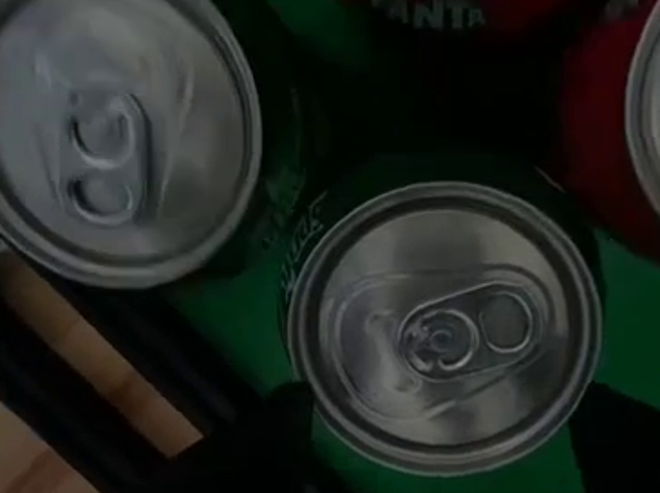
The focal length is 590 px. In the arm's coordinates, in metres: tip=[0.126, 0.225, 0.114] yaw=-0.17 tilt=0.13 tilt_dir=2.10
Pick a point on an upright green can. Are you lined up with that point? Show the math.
Upright green can: pixel (443, 327)
Where the gripper would land: (436, 407)
Offset right in the picture: about 0.001 m
Offset up in the picture: about 0.015 m
Picture right, in the arm's axes = (cos(yaw), sin(yaw)) = (cos(-0.17), sin(-0.17)) = (0.986, -0.169)
Picture up, in the arm's axes = (-sin(yaw), cos(yaw)) = (0.169, 0.986)
Move = offset right * picture right + offset up * picture up = 0.001 * (0.986, -0.169) + 0.015 * (0.169, 0.986) = (0.004, 0.015) m
Goal = tip + move = (0.126, 0.225) + (0.004, 0.015) = (0.130, 0.240) m
Length of the move = sqrt(0.004^2 + 0.015^2) = 0.016 m
Lined up (within 0.02 m)? 0.016 < 0.02, so yes
